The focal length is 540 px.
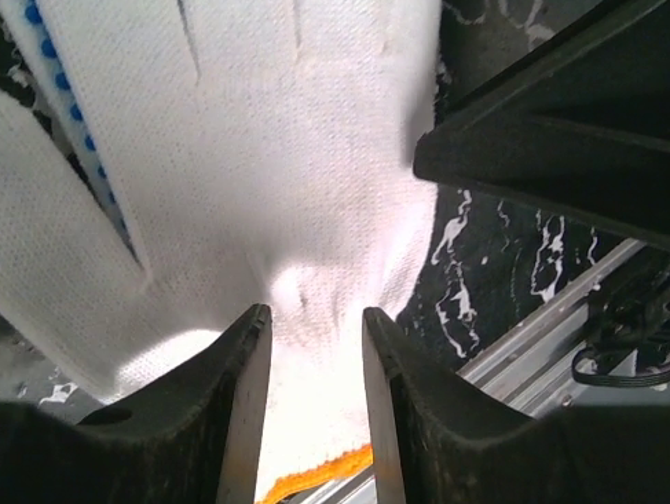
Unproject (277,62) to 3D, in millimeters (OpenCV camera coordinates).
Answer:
(-15, -47, 135)

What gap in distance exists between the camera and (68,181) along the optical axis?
117 mm

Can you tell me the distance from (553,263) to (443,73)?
134 millimetres

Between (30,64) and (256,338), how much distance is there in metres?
0.07

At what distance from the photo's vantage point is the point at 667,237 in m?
0.13

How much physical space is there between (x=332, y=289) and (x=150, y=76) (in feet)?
0.27

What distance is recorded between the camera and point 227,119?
0.13 meters

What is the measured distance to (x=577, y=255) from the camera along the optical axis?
0.29 metres

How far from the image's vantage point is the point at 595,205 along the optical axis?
145 mm

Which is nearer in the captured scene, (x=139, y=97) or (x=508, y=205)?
(x=139, y=97)

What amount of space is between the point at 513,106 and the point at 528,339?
17.5 cm

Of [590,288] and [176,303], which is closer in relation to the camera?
[176,303]

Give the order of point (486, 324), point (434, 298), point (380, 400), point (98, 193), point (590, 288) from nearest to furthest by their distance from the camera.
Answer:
1. point (380, 400)
2. point (98, 193)
3. point (434, 298)
4. point (486, 324)
5. point (590, 288)

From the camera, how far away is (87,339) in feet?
0.42

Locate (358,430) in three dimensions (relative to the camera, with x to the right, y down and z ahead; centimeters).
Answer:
(0.9, 6.5, 19.8)

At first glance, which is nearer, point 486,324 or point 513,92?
point 513,92

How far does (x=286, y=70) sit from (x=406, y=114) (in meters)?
0.04

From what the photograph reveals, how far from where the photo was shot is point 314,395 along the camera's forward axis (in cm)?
17.9

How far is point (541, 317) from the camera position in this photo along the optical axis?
289 mm

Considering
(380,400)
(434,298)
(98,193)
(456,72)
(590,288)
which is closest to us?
(380,400)

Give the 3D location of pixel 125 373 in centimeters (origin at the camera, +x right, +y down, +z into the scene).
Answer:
(-5.4, 3.2, 13.8)

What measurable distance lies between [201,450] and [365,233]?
0.11m

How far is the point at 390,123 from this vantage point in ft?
0.52
